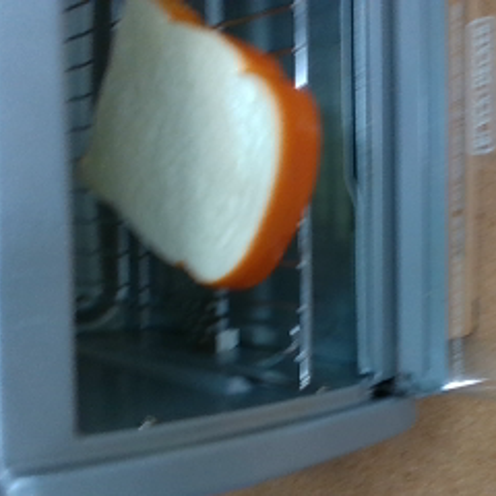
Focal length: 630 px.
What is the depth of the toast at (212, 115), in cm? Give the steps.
Real span ≈ 10.1 cm
Edge pixels: (139, 234), (254, 47)
Span in the image = sqrt((254 - 139)^2 + (234 - 47)^2) = 220 px
Depth = focal length * real span / span in the image = 630 * 10.1 / 220 = 28.9 cm
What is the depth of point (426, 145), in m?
0.296
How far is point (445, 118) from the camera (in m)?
0.291
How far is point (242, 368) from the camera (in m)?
0.302
